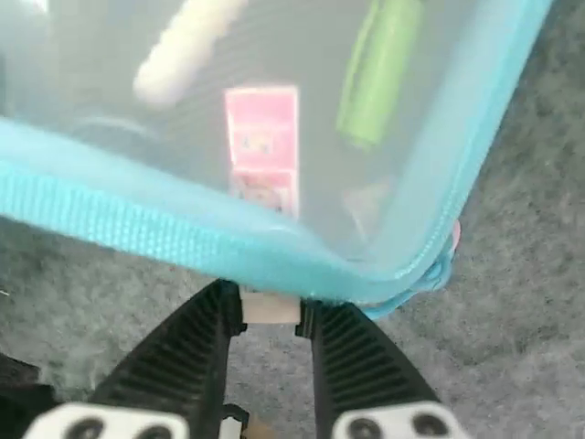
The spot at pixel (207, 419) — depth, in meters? Roughly 0.081 m from the viewpoint.
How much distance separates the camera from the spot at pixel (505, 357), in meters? Roughly 0.242 m from the viewpoint.
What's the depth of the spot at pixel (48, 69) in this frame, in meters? The camera is 0.165 m from the spot at pixel (48, 69).
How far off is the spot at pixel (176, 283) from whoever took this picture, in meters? Maybe 0.220 m.
